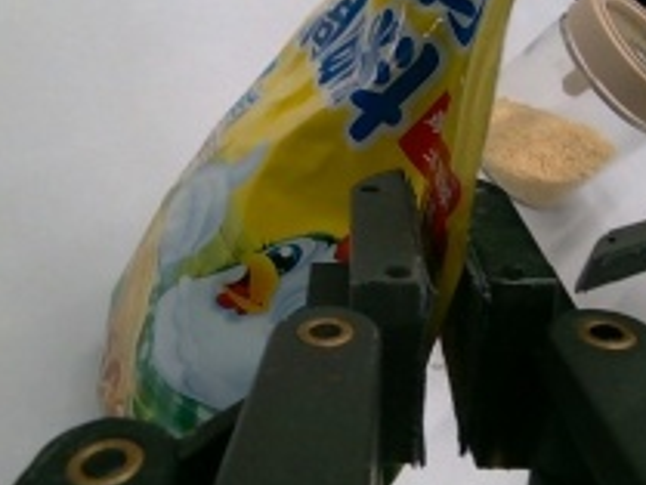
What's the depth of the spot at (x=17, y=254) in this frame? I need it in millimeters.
205 mm.
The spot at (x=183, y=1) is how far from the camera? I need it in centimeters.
29.9 cm.
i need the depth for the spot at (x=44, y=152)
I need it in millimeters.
226 mm.
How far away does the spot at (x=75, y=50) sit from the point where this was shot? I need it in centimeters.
25.4 cm.
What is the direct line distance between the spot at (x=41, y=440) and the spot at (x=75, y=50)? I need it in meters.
0.144 m.
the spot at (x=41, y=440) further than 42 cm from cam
No.
